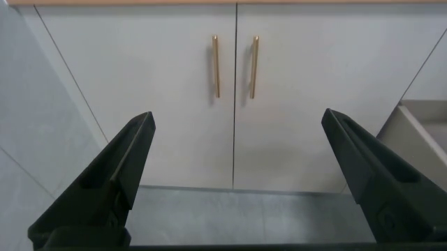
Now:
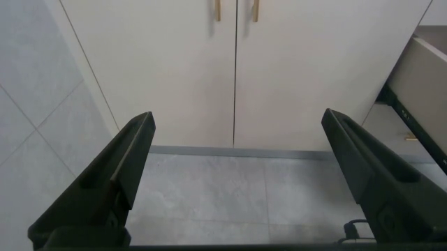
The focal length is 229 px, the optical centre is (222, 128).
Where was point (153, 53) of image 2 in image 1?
[156, 117]
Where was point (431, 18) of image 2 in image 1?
[413, 94]
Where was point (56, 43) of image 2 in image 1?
[66, 112]
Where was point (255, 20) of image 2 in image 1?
[252, 96]
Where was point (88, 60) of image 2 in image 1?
[95, 121]
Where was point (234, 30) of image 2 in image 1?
[232, 101]
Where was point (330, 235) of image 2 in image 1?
out of view
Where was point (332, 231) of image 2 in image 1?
out of view
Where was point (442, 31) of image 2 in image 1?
[423, 103]
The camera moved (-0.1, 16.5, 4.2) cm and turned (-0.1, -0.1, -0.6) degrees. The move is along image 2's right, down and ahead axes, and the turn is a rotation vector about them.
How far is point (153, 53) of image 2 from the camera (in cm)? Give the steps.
Match in image 1: (156, 117)
Lens distortion: small
With the camera's turn undone = (156, 117) rotated by (0.1, 0.1, 0.6) degrees = (157, 116)
Disparity in y = 116 - 53 = 63 px
Pixels from centre = 116 - 128 = -12 px
Depth = (focal length * move down - pixels from centre * move ahead) / disparity = (229 * 16.5 - (-12) * 4.2) / 63 = (3778.5 - (-50.4)) / 63 = 3828.9 / 63 = 60.8 cm
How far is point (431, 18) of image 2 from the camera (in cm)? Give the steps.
Match in image 1: (413, 94)
Lens distortion: small
With the camera's turn undone = (413, 94) rotated by (0.1, 0.1, 0.6) degrees = (414, 96)
Disparity in y = 96 - 18 = 78 px
Pixels from centre = 96 - 128 = -32 px
Depth = (focal length * move down - pixels from centre * move ahead) / disparity = (229 * 16.5 - (-32) * 4.2) / 78 = (3778.5 - (-134.4)) / 78 = 3912.9 / 78 = 50.2 cm
